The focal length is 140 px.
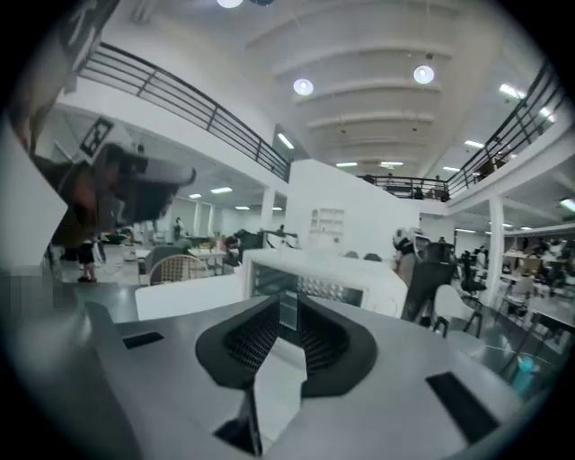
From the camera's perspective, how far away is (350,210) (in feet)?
11.380

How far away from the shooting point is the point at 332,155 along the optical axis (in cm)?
717.9

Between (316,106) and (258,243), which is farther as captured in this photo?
(316,106)

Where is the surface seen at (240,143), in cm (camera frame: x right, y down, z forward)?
(-118.3, -215.5, 294.9)

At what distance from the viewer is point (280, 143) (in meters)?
5.666

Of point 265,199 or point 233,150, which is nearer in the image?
point 233,150

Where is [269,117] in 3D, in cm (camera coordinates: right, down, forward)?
(-60.1, -361.2, 360.3)

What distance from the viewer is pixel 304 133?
527.3 centimetres

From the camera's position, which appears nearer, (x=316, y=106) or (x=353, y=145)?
(x=316, y=106)

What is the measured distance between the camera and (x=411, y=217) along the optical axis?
9.252ft

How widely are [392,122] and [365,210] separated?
14.566 ft

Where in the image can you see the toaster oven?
(322,282)

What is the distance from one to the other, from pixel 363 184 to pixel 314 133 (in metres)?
4.205

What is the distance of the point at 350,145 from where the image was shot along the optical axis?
5946 mm

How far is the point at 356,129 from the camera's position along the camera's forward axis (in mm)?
4895

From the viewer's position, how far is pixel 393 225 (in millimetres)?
3012

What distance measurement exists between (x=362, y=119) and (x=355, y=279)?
21.807 feet

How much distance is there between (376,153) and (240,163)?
704.1cm
